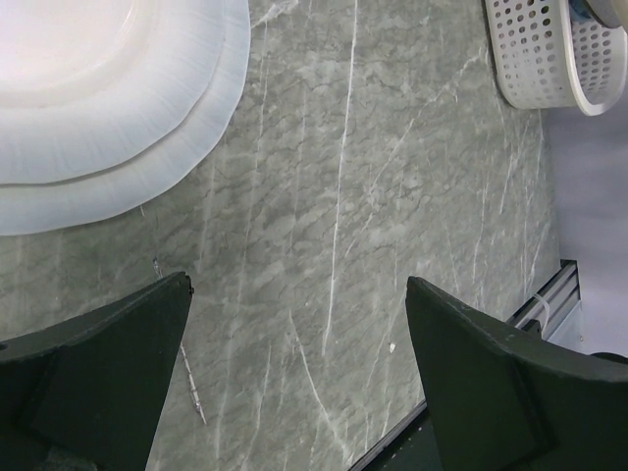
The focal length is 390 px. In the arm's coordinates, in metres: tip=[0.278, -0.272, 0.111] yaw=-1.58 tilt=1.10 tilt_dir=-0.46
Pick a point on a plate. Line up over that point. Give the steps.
Plate: at (101, 76)
Going straight down, the gripper lands at: (193, 273)
Offset right in the image: about -0.060 m
Offset up in the image: about 0.085 m
Image right, in the arm's axes = (cos(yaw), sin(yaw)) = (cos(-1.58), sin(-1.58)) = (-0.009, -1.000)
Image up, in the arm's axes = (-sin(yaw), cos(yaw)) = (1.000, -0.009)
Move = offset right * image right + offset up * image up = -0.060 * (-0.009, -1.000) + 0.085 * (1.000, -0.009) = (0.086, 0.059) m
New position = tip + move = (0.278, -0.272) + (0.086, 0.059) = (0.364, -0.213) m
Distance to move = sqrt(0.086^2 + 0.059^2) = 0.104 m
Lined up already (within 0.02 m)? 0.104 >= 0.02, so no
